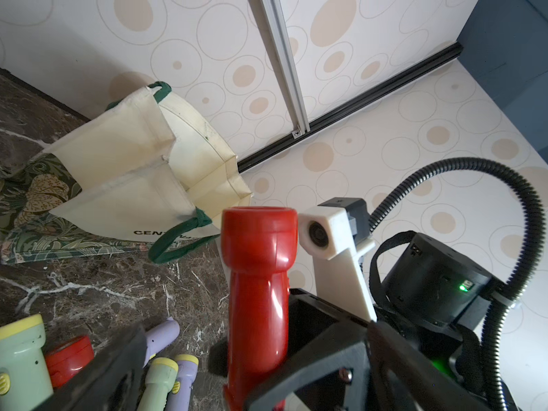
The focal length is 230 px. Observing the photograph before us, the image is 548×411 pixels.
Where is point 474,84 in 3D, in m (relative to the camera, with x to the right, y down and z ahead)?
(0.599, -0.342, 0.748)

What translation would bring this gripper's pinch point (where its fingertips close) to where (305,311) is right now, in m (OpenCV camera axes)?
(0.032, 0.029, 0.091)

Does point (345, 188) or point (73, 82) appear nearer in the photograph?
point (73, 82)

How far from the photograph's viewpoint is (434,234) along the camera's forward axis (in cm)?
69.0

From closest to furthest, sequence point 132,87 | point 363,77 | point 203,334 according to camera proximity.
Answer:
point 132,87 < point 203,334 < point 363,77

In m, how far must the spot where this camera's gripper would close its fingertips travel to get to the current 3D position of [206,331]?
0.528

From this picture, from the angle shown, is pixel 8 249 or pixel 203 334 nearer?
pixel 8 249

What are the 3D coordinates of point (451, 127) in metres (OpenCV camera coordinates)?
(0.530, -0.220, 0.739)

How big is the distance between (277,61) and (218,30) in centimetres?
15.3

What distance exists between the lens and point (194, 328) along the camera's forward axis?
0.507m

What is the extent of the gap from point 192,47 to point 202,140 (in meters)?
0.171

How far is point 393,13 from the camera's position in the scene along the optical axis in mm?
579

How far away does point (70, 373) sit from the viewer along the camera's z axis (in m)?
0.237

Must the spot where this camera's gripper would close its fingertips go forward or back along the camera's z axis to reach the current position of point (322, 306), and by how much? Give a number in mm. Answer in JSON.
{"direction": "forward", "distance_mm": 88}

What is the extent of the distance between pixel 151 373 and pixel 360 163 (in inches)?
29.39

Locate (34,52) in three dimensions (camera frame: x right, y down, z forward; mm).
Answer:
(-392, -235, 344)

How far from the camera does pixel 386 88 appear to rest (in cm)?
79.0

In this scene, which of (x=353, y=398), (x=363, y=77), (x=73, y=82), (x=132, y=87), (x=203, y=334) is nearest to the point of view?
(x=353, y=398)

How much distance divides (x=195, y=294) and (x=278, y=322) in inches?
19.88

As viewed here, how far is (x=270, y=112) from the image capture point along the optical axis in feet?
2.310

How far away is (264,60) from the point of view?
54.4 centimetres

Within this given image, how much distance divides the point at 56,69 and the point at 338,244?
0.543 metres

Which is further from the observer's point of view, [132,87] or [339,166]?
[339,166]

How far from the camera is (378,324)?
0.308ft

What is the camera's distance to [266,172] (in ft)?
2.825

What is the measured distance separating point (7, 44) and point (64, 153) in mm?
244

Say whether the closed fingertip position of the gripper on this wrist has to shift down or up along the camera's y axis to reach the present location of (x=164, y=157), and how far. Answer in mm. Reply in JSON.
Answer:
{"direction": "up", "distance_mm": 96}
